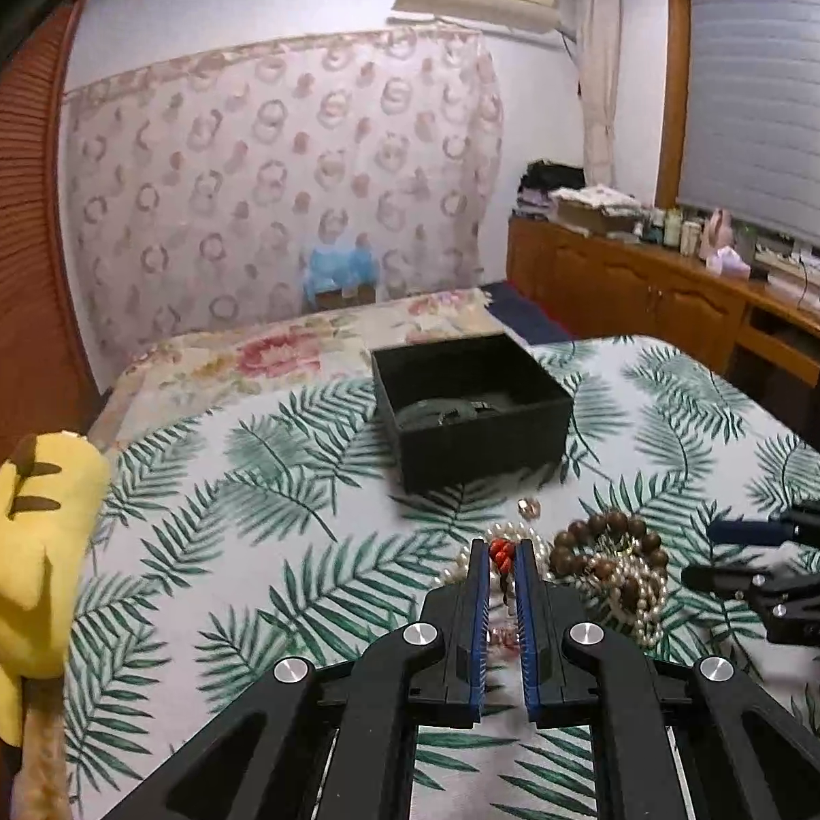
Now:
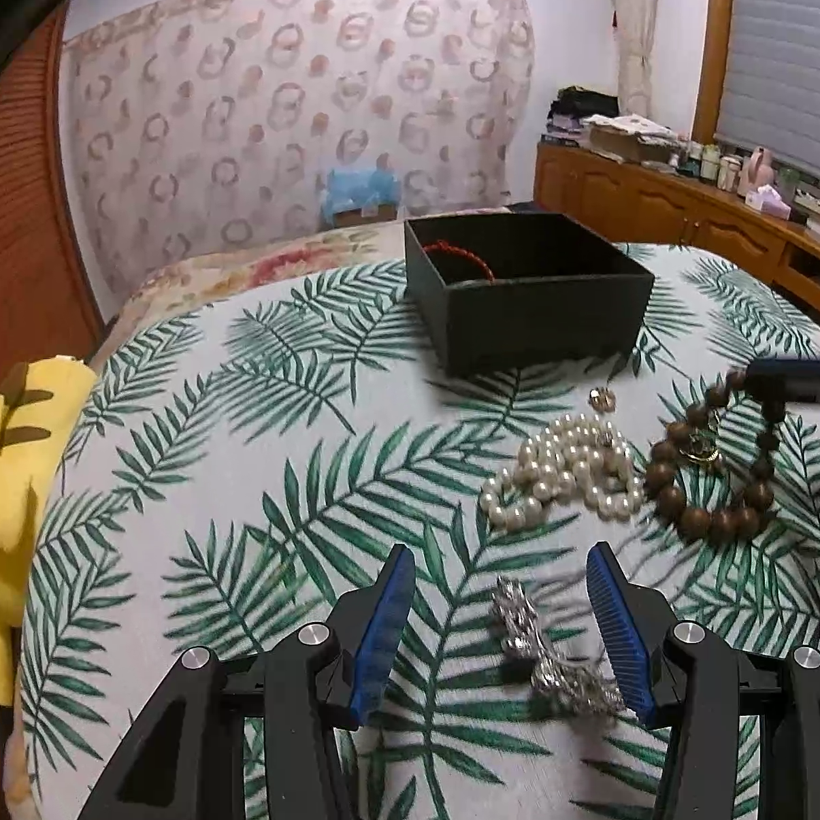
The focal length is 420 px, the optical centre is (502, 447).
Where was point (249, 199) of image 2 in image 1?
[235, 276]
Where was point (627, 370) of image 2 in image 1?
[554, 478]
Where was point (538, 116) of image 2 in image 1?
[509, 191]
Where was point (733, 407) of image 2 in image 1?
[646, 504]
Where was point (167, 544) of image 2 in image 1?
[195, 621]
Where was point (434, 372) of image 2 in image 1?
[396, 489]
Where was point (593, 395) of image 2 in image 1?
[521, 505]
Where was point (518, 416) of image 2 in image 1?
[461, 526]
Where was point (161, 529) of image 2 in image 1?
[189, 610]
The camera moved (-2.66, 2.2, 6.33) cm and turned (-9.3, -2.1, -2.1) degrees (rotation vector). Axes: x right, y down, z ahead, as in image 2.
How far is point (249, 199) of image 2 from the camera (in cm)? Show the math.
Match in image 1: (235, 276)
Lens distortion: too large to triangulate
Estimated depth ≈ 143.8 cm
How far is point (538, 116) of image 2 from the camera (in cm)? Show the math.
Match in image 1: (509, 191)
Lens distortion: too large to triangulate
Estimated depth ≈ 175.4 cm
